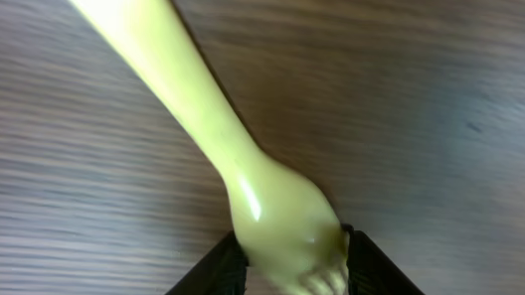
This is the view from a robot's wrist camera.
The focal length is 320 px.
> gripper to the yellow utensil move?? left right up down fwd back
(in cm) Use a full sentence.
Seen from the gripper's frame, the fingertips reach the yellow utensil by moving 0.2cm left, 0.7cm up and 0.2cm back.
